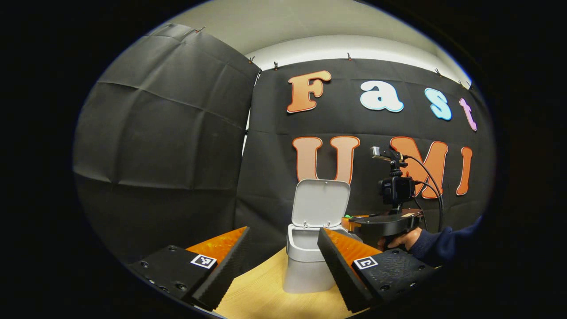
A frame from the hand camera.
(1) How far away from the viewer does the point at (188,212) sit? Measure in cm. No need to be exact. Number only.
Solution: 50
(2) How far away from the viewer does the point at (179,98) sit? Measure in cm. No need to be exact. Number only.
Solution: 43
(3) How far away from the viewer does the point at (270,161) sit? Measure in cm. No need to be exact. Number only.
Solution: 80
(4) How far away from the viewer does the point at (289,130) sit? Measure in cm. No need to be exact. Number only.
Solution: 80
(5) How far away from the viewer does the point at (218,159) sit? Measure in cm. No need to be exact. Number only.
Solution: 67
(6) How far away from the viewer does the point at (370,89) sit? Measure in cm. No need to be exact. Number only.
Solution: 60
